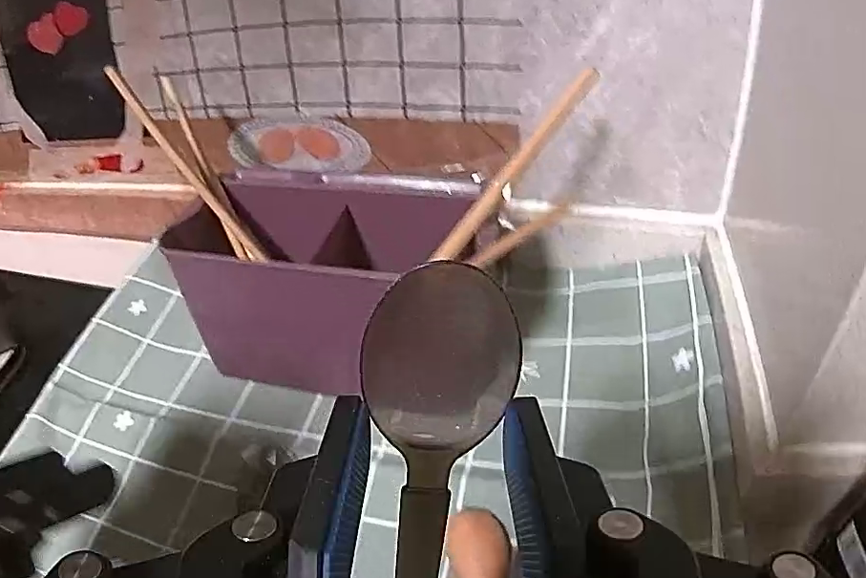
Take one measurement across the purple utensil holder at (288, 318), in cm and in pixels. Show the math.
Physical size ≈ 12.9 cm
Edge pixels: (301, 388), (321, 179)
Size in the image = sqrt((321 - 301)^2 + (388 - 179)^2) = 210 px
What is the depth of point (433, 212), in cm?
34.4
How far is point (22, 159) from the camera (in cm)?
49.9
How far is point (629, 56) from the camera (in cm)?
33.8
